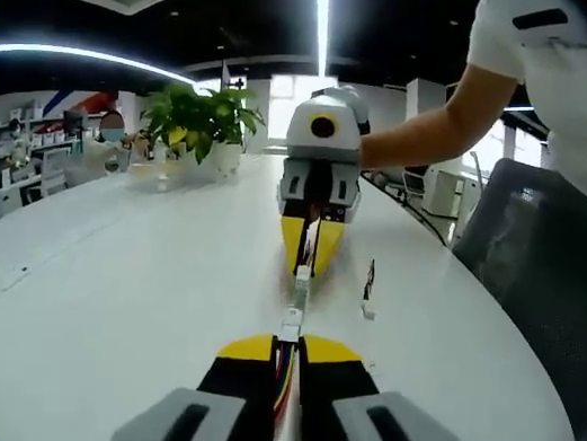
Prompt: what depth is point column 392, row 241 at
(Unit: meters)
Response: About 0.330 m from the camera.

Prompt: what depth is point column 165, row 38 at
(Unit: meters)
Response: About 2.725 m from the camera.

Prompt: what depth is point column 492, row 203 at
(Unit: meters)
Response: About 0.253 m from the camera.

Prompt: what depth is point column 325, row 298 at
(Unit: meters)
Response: About 0.203 m from the camera.

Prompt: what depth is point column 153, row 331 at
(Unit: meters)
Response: About 0.143 m from the camera.

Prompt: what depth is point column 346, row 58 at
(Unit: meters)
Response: About 3.821 m from the camera.

